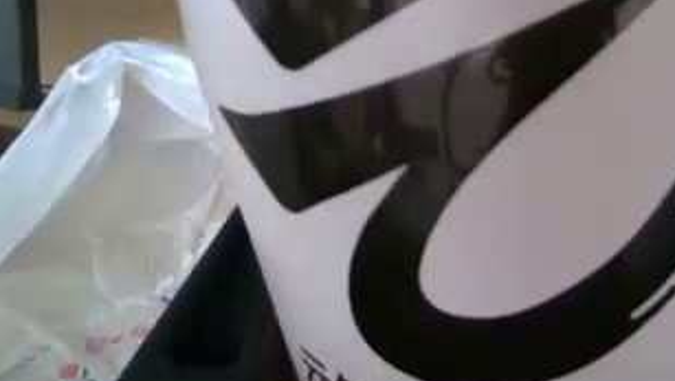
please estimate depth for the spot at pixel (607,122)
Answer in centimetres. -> 5.3 centimetres
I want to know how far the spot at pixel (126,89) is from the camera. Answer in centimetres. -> 52.2 centimetres
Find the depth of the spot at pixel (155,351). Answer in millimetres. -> 84 millimetres
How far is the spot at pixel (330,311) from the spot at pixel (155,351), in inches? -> 0.9 inches
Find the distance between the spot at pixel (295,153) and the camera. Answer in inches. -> 2.5 inches
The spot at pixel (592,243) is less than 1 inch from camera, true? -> no
